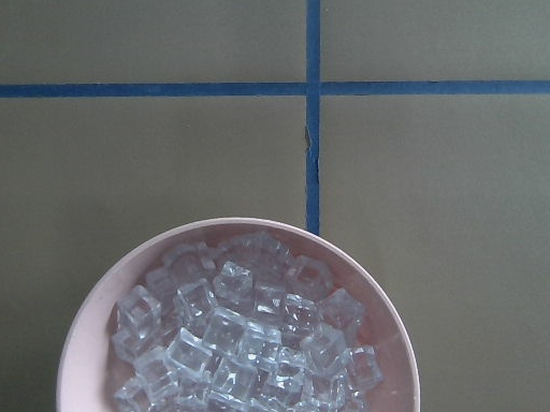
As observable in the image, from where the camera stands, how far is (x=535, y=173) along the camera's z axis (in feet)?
1.228

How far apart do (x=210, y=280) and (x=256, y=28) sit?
194 mm

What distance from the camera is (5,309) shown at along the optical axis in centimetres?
37.7

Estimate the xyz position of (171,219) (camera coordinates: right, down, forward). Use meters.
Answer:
(-0.079, 0.010, 0.377)

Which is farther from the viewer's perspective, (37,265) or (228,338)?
(37,265)

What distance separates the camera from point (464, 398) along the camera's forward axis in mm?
374

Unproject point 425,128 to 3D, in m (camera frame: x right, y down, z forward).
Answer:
(0.114, -0.059, 0.375)

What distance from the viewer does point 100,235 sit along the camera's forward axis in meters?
0.377

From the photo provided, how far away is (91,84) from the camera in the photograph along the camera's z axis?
14.87 inches

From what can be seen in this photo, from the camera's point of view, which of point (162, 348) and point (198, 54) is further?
point (198, 54)

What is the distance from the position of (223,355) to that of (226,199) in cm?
11.7

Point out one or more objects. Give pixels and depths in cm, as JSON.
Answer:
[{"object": "pink bowl", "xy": [81, 378], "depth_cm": 29.7}]

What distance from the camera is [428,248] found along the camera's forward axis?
37.5 cm

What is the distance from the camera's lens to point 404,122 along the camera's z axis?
37.5 cm

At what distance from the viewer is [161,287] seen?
1.050 ft

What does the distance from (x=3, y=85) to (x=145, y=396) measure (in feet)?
0.841

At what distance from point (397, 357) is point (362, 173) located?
0.458 feet
